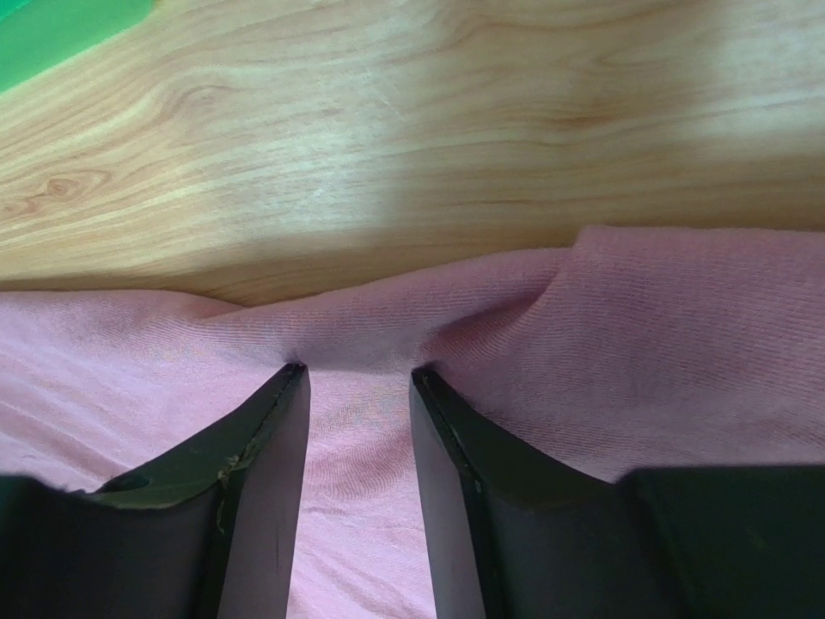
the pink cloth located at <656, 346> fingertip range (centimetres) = 7.2
